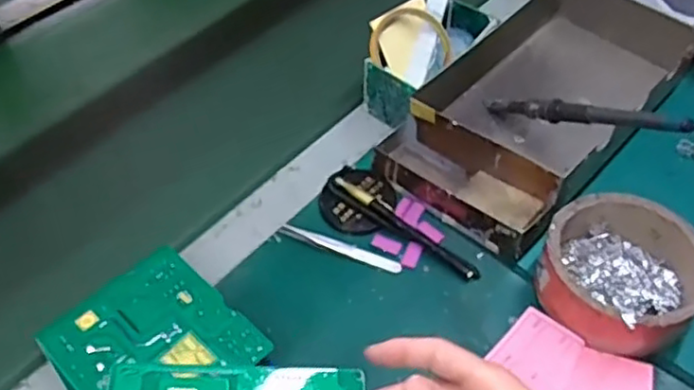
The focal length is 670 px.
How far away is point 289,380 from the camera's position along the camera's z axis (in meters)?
0.307

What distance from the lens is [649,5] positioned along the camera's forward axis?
705mm

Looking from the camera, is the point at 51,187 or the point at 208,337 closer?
the point at 208,337

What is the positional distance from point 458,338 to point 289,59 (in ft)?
1.222

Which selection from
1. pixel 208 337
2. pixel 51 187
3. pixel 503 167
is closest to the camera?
pixel 208 337

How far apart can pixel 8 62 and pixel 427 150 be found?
49.2 centimetres

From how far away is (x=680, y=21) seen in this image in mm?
672

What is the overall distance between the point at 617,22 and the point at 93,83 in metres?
0.596

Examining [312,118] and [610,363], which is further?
[312,118]

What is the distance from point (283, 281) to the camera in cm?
56.6

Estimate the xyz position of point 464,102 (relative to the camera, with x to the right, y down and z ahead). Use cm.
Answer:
(12.3, -9.6, 69.5)

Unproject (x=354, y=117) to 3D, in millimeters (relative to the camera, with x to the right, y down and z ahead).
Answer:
(8, -79, 680)

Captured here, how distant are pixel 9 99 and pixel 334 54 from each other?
0.357m

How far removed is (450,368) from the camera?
32.1 centimetres

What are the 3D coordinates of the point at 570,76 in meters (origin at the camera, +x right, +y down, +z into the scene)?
(0.233, -0.124, 0.693)

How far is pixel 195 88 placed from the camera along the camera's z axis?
720 mm

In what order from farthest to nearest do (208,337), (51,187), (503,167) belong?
(51,187)
(503,167)
(208,337)

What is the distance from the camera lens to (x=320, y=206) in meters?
0.604

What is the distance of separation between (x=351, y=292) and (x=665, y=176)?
33.0cm

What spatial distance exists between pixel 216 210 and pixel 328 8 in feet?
1.044

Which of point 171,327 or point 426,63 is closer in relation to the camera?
point 171,327

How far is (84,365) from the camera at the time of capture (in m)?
0.467

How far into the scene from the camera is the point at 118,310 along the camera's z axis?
493 mm
